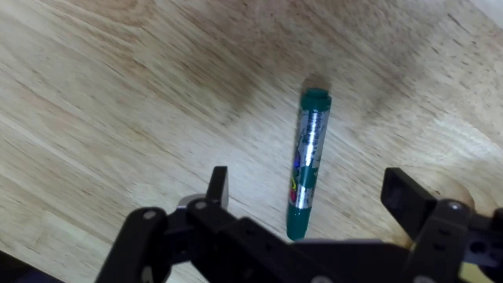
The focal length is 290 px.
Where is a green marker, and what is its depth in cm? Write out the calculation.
Position in the image: (315, 100)
Edge pixels: (293, 162), (318, 165)
Apparent size = √((318 − 293)² + (165 − 162)²) = 25 px
Actual size ≈ 1.7 cm
Depth = focal length × actual size ÷ apparent size = 290 × 1.7 ÷ 25 = 19.7 cm
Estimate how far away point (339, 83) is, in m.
0.193
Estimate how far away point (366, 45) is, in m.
0.184
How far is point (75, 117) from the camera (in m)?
0.213
